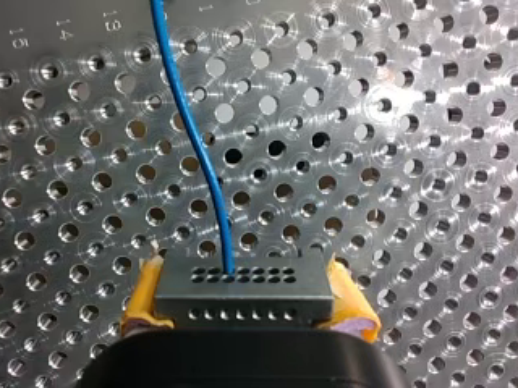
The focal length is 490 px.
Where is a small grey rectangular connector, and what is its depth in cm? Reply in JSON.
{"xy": [275, 295], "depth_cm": 11.0}
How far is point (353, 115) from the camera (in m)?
0.217
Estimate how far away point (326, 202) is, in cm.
22.5
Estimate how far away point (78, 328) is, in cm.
23.2
